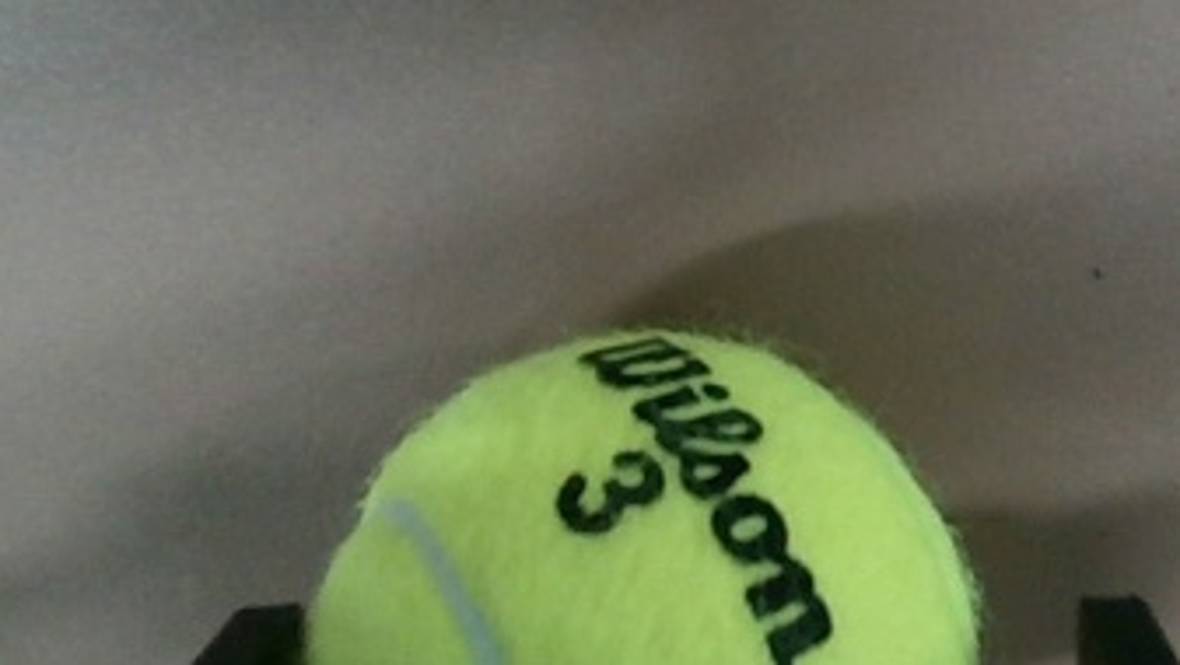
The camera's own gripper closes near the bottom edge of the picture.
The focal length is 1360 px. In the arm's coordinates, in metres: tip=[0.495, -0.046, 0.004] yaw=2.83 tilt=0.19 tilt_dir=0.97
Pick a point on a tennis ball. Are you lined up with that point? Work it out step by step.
Tennis ball: pixel (642, 645)
Going straight down, the gripper lands at: (699, 616)
Gap right in the picture: about 0.002 m
Gap up in the picture: about 0.034 m, after correcting for the viewing angle (in raw pixels, the point is below the landing spot)
Picture right, in the arm's axes = (cos(yaw), sin(yaw)) = (cos(2.83), sin(2.83)) = (-0.952, 0.307)
Picture up, in the arm's axes = (-sin(yaw), cos(yaw)) = (-0.307, -0.952)
Move = gap right * picture right + gap up * picture up = 0.002 * (-0.952, 0.307) + 0.034 * (-0.307, -0.952) = (-0.012, -0.032) m
Goal = tip + move = (0.495, -0.046) + (-0.012, -0.032) = (0.483, -0.078) m
Distance to move = sqrt((-0.012)^2 + (-0.032)^2) = 0.034 m
Lined up (within 0.02 m)? 0.034 >= 0.02, so no
